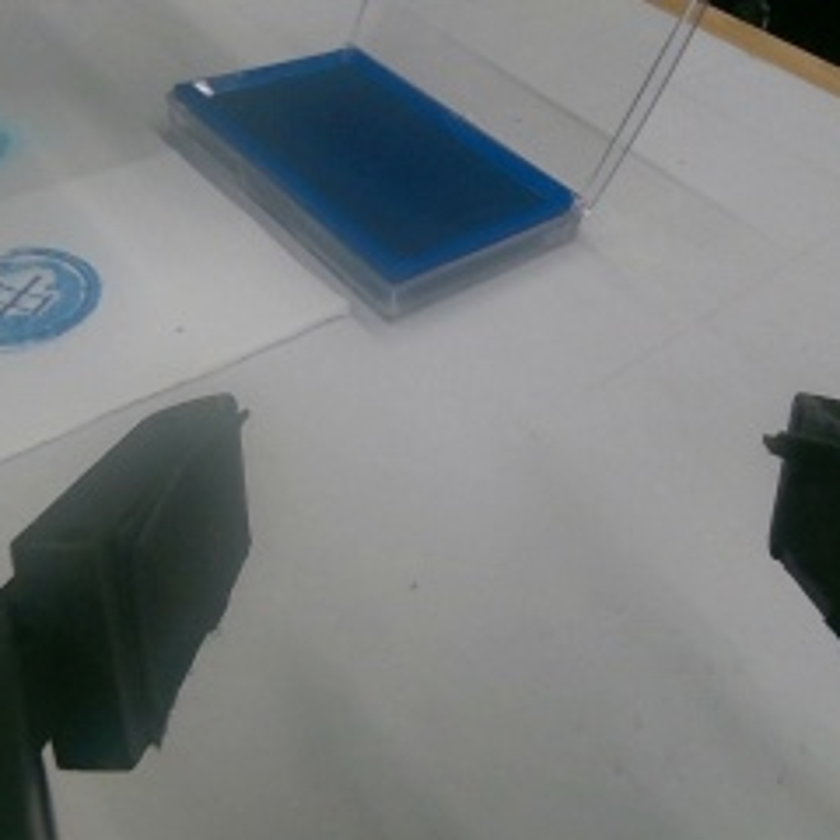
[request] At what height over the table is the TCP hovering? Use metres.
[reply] ~0.068 metres.
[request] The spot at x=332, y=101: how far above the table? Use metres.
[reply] ~0.015 metres.
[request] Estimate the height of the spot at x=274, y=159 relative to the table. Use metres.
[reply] ~0.015 metres.
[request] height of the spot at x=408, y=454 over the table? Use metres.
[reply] ~0.000 metres.
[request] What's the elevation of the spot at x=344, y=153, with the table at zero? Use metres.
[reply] ~0.015 metres.
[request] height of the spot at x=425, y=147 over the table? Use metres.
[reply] ~0.015 metres.
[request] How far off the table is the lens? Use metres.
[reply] ~0.154 metres.
